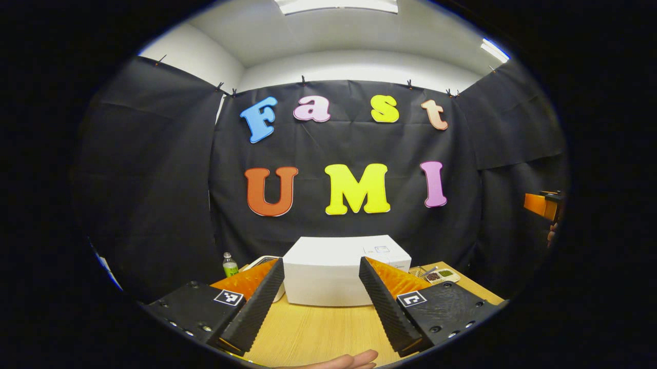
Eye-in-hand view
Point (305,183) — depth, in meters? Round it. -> 0.86 m.
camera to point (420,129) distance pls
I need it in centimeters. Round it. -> 85 cm.
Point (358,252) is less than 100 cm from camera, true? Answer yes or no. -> Yes.
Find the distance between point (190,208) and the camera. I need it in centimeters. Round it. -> 67 cm.
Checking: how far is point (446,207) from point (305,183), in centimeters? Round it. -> 86 cm.
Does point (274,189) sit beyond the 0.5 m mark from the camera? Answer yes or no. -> Yes.
